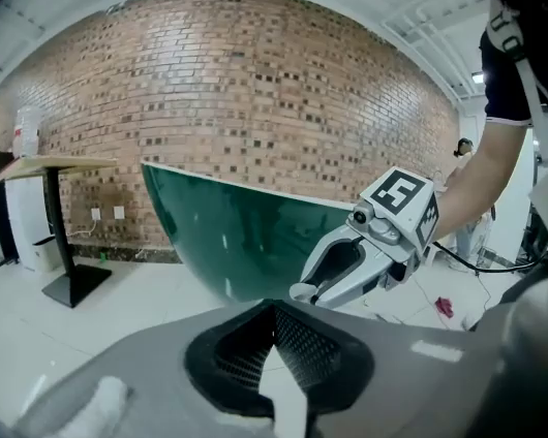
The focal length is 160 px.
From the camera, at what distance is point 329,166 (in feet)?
3.726

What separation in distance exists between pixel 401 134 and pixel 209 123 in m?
1.755

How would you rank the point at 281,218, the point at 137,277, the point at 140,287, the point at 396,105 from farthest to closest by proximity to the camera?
the point at 396,105 > the point at 137,277 > the point at 140,287 > the point at 281,218

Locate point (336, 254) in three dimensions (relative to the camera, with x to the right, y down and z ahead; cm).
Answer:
(9.0, 5.1, 21.3)

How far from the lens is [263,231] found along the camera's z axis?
1.374 feet

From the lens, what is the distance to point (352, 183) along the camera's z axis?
1.222m

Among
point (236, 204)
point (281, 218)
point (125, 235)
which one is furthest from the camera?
point (125, 235)

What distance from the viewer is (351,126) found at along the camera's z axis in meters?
1.092

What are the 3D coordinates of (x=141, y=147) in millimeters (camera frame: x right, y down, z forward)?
(-865, -483, 789)

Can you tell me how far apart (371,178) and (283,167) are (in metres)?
0.830

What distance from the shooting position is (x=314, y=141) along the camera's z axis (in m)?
1.058

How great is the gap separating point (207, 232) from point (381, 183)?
1.308 feet

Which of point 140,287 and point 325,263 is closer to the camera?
point 325,263

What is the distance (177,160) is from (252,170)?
0.500m

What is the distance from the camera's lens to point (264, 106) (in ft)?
3.014

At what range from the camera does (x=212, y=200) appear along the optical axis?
0.362 meters

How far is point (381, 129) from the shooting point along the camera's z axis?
1.161m

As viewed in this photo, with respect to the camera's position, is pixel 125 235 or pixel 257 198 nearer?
pixel 257 198

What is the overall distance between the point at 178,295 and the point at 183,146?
90.1 centimetres

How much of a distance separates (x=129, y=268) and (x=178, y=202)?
996 millimetres

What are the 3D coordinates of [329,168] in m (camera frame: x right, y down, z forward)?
(0.423, -0.386, 1.141)

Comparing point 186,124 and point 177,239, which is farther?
point 186,124

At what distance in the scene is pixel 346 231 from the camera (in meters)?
0.207
